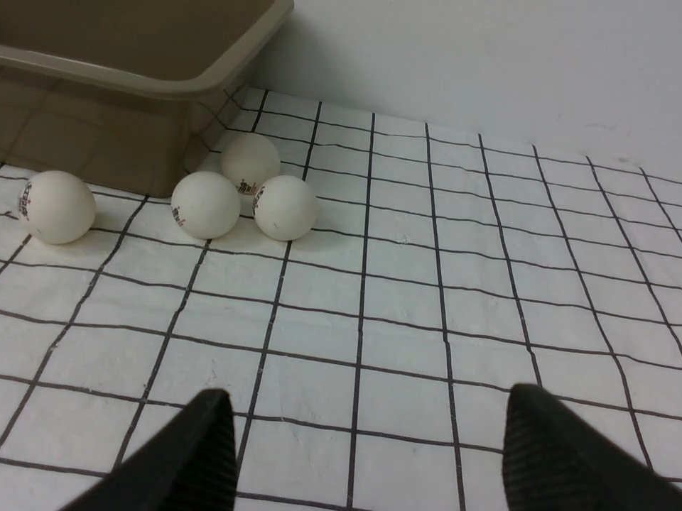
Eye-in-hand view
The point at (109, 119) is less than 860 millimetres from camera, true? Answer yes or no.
Yes.
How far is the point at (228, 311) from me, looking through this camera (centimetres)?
~34.7 centimetres.
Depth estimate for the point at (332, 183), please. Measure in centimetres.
~47.6 centimetres.
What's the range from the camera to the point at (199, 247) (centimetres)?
~38.6 centimetres.
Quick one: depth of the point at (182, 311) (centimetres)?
~34.1 centimetres.
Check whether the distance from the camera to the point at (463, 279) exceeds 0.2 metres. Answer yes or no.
Yes.
